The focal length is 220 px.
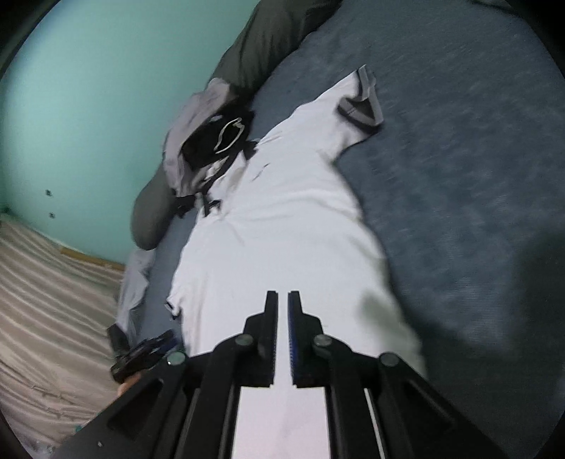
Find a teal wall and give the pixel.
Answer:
(88, 105)

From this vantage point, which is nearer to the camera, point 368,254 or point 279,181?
point 368,254

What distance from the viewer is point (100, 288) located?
1.50m

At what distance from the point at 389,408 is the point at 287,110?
1.649 ft

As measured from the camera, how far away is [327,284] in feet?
0.63

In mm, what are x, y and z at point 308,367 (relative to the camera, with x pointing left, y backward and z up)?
(-9, -65, -43)

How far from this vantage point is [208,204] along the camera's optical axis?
0.56m

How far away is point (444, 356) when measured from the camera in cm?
9.2

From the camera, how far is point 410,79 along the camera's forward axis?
171 millimetres

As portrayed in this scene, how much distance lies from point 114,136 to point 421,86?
4.886 feet

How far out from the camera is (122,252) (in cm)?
165.4

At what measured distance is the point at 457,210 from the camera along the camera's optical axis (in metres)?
0.12

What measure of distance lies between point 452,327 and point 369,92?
0.28m

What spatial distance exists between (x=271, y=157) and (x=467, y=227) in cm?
32.2

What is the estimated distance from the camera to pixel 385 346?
126mm

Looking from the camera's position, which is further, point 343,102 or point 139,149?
point 139,149

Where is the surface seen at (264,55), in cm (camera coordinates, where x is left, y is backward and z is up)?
(6.3, -58.6, 69.7)

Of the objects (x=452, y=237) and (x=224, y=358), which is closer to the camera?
(x=224, y=358)
